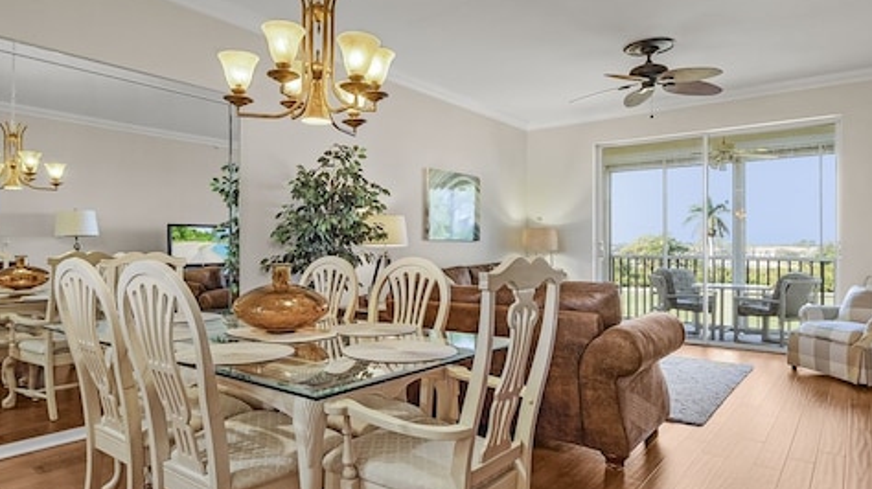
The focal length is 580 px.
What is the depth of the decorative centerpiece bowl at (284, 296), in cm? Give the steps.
Endpoints: (289, 267), (237, 319)
Actual size: about 28.1 cm
Apparent size = sqrt((289 - 237)^2 + (319 - 267)^2) = 74 px
Distance = focal length * actual size / apparent size = 580 * 28.1 / 74 = 220.2 cm
